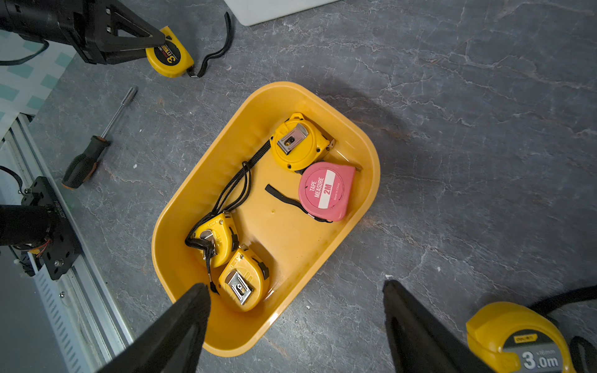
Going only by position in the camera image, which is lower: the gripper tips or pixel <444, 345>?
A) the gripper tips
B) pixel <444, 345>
B)
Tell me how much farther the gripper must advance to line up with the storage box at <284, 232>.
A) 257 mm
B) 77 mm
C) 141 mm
C)
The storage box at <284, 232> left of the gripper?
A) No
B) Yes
B)
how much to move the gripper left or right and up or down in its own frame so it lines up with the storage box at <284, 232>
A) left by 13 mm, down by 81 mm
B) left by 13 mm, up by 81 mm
A)
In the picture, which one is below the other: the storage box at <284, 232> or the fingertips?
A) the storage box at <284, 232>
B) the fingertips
B)
